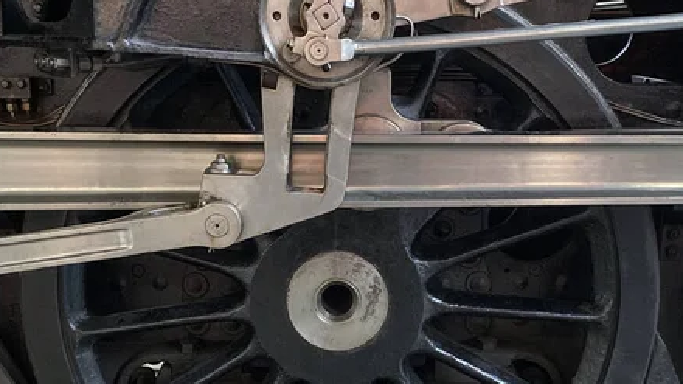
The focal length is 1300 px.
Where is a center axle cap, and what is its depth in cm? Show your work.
Position in the image: (337, 300)
Edges: (289, 288), (387, 314)
Size in pixels = √((387 − 289)² + (314 − 288)²) = 101 px
Actual size ≈ 27.4 cm
Distance from the camera = focal length × actual size ÷ size in pixels = 1300 × 27.4 ÷ 101 = 352.7 cm
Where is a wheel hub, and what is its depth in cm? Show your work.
Position in the image: (339, 300)
Edges: (298, 378), (384, 213)
Size in pixels = √((384 − 298)² + (378 − 213)²) = 186 px
Actual size ≈ 50.1 cm
Distance from the camera = focal length × actual size ÷ size in pixels = 1300 × 50.1 ÷ 186 = 350.2 cm
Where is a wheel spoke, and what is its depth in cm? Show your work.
Position in the image: (517, 307)
Edges: (430, 300), (607, 314)
Size in pixels = √((607 − 430)² + (314 − 300)²) = 178 px
Actual size ≈ 48.3 cm
Distance from the camera = focal length × actual size ÷ size in pixels = 1300 × 48.3 ÷ 178 = 352.8 cm
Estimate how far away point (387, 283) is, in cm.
350.1
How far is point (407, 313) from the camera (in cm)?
350.7
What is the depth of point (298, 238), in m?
3.503
